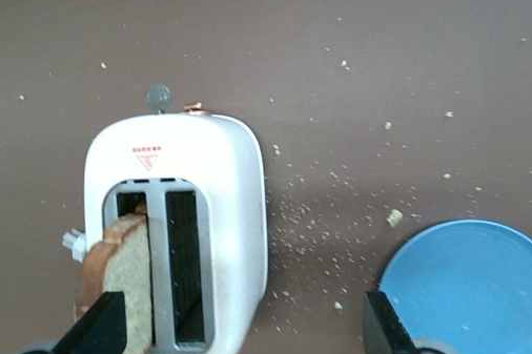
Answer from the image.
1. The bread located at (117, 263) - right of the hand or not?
No.
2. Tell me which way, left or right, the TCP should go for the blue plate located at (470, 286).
From what I can see, right.
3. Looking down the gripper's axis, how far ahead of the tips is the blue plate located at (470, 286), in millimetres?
It's 280 mm.
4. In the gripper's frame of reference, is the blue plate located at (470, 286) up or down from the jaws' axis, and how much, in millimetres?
It's 120 mm down.
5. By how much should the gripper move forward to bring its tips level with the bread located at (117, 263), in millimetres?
Roughly 116 mm.
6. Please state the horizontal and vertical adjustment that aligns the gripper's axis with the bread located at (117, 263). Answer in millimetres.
It's 97 mm left and 29 mm down.
